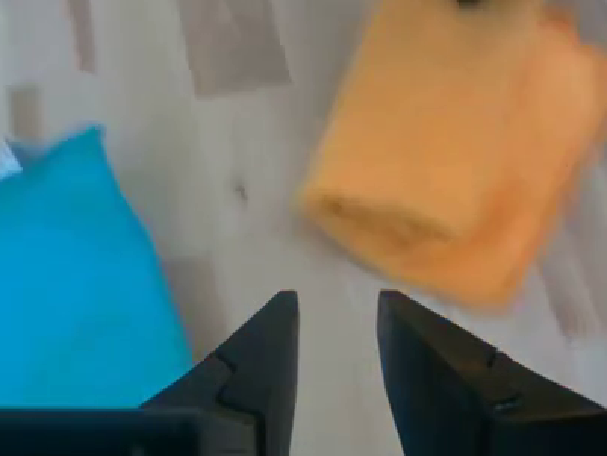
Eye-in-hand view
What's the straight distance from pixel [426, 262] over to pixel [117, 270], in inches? About 5.2 in
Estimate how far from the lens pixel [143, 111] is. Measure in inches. About 8.9 in
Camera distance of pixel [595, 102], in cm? About 23.3 cm
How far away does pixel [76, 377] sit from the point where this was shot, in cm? About 19.2 cm
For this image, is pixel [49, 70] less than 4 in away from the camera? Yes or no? No
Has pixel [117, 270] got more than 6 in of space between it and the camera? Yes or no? Yes
